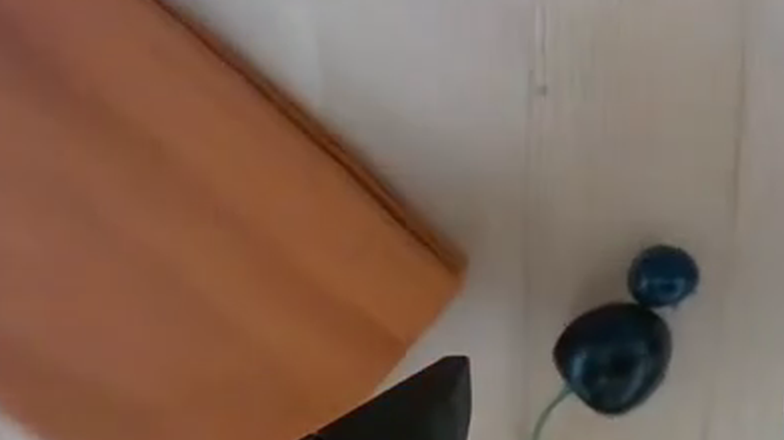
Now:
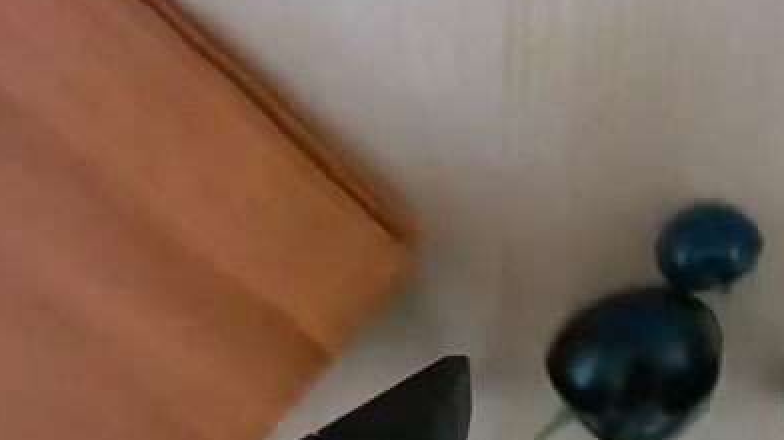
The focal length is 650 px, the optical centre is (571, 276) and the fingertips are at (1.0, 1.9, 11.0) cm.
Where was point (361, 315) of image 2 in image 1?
[427, 321]
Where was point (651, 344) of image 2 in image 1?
[624, 344]
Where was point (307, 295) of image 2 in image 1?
[391, 309]
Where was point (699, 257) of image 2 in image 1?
[656, 284]
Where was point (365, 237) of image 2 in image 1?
[431, 271]
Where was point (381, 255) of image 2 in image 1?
[442, 283]
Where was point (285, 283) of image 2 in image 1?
[376, 299]
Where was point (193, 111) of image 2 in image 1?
[317, 186]
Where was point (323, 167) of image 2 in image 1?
[402, 222]
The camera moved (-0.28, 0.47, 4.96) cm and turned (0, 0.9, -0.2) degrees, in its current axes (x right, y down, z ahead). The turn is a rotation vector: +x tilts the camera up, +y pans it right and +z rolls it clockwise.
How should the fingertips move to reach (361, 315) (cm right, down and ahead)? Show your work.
In image 1: (427, 321)
Lens distortion: small
Without the rotation = (427, 321) rotated by (0, -0.9, 0.2) degrees = (416, 321)
Parallax in x = 416 − 361 = 55 px
Pixels from centre = 416 − 571 = -155 px
Depth = (focal length × move right − pixels from centre × move ahead) ÷ parallax = (650 × (-0.28) − (-155) × 4.96) ÷ 55 = (-182 − (-768.8)) ÷ 55 = 586.8 ÷ 55 = 10.7 cm
Right of the camera = (x − centre x) × depth ÷ focal length = (361 − 571) × 10.7 ÷ 650 = -3.5 cm
Down from the camera = (y − centre y) × depth ÷ focal length = (315 − 276) × 10.7 ÷ 650 = 0.6 cm
From the fingertips = (right, down, depth) − fingertips = (-3.5, 0.6, 10.7) − (1.0, 1.9, 11.0) = (-4.5, -1.3, -0.3) cm
Would the fingertips close on that exact spot? maybe
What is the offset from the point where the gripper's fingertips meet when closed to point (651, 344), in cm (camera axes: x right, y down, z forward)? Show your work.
In image 1: (624, 344)
Lens distortion: small
Without the rotation = (624, 344) rotated by (0, -0.9, 0.2) degrees = (613, 344)
Parallax in x = 613 − 651 = -38 px
Pixels from centre = 613 − 571 = 42 px
Depth = (focal length × move right − pixels from centre × move ahead) ÷ parallax = (650 × (-0.28) − 42 × 4.96) ÷ (-38) = (-182 − 208.32) ÷ (-38) = -390.32 ÷ (-38) = 10.3 cm
Right of the camera = (x − centre x) × depth ÷ focal length = (651 − 571) × 10.3 ÷ 650 = 1.3 cm
Down from the camera = (y − centre y) × depth ÷ focal length = (344 − 276) × 10.3 ÷ 650 = 1.1 cm
From the fingertips = (right, down, depth) − fingertips = (1.3, 1.1, 10.3) − (1.0, 1.9, 11.0) = (0.3, -0.8, -0.7) cm
Would the fingertips close on that exact spot? yes
